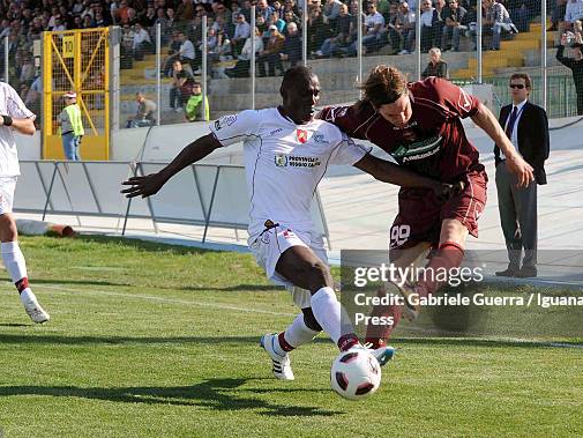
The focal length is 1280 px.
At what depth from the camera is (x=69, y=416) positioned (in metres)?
6.74

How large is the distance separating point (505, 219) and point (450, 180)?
20.9 ft

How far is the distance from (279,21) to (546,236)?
9955mm

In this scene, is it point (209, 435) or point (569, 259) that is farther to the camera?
point (569, 259)

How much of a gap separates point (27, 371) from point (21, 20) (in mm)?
30357

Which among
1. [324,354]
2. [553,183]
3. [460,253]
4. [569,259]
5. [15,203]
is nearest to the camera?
[460,253]

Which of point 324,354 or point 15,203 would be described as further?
point 15,203

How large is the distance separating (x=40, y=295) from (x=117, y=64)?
54.6 feet

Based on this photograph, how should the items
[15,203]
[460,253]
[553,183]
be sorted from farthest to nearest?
[15,203], [553,183], [460,253]

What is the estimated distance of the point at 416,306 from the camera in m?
7.46

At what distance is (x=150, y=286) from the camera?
14.8m

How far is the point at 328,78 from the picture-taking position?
75.4 ft

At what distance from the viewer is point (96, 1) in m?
34.3

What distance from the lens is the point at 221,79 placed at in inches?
1007

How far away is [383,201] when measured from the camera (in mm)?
19376

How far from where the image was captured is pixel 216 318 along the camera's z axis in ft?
37.7

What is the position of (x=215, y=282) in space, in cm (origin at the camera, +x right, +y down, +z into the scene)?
(-90, 75, 1520)

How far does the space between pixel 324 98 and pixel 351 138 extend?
49.4 ft

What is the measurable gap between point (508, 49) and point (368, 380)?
14.9 meters

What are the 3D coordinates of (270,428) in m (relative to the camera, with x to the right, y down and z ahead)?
(-0.11, 1.07, 6.53)

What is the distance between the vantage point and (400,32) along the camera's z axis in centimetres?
2187

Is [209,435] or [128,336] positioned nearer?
[209,435]

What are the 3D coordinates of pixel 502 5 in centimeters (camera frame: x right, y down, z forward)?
(347, -351, 2111)
